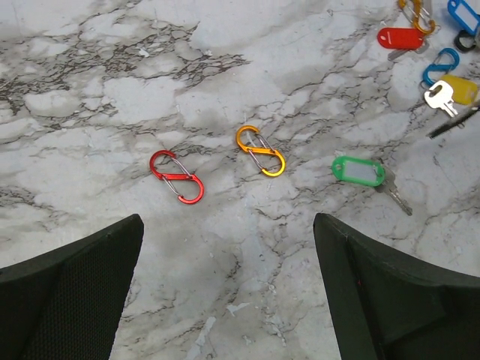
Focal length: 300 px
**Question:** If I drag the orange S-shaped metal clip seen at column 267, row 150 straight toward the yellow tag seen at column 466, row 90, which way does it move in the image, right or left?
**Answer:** Right.

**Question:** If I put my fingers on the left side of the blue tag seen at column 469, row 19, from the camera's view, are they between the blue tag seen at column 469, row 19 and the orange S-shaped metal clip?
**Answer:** Yes.

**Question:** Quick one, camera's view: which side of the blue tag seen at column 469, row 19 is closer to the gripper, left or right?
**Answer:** Left.

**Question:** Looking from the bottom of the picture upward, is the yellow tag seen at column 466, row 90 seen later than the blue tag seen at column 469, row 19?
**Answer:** No.

